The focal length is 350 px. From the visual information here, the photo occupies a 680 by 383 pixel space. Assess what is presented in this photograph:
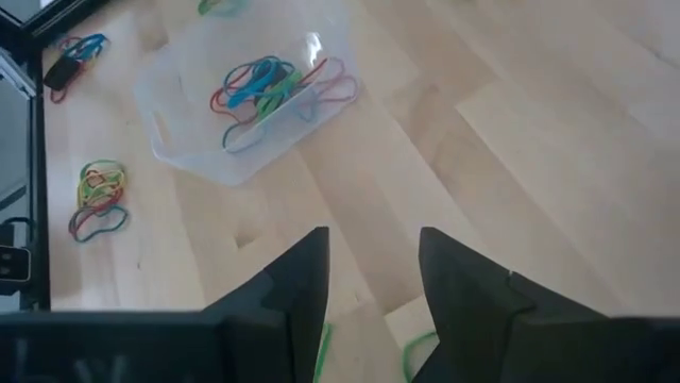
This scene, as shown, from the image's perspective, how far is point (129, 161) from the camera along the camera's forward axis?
0.417m

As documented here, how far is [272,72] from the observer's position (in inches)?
14.04

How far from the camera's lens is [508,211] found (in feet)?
0.841

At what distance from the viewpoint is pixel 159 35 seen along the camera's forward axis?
494 millimetres

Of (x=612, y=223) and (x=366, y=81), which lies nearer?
(x=612, y=223)

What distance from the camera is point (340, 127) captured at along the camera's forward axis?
0.333m

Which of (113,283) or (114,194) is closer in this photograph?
(113,283)

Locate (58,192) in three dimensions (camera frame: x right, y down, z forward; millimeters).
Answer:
(-360, 2, 441)

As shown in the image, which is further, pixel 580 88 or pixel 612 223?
pixel 580 88

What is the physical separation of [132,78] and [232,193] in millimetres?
273

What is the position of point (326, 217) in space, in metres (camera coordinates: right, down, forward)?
(-0.010, 0.024, 0.304)

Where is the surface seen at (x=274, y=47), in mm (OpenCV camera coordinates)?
(-74, -168, 405)

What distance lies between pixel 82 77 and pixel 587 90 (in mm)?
646

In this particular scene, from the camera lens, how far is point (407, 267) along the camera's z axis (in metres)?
0.266

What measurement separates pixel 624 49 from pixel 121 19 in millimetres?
654

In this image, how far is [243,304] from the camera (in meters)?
0.060

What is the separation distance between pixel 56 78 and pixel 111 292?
376 millimetres

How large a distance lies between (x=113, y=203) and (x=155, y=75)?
183 mm

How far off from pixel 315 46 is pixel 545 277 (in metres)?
0.313

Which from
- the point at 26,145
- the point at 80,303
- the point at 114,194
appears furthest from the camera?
the point at 26,145

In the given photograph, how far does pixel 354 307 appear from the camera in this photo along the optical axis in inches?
10.54

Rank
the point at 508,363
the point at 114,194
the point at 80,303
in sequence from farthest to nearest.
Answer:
the point at 114,194 → the point at 80,303 → the point at 508,363

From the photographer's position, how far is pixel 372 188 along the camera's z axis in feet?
0.982
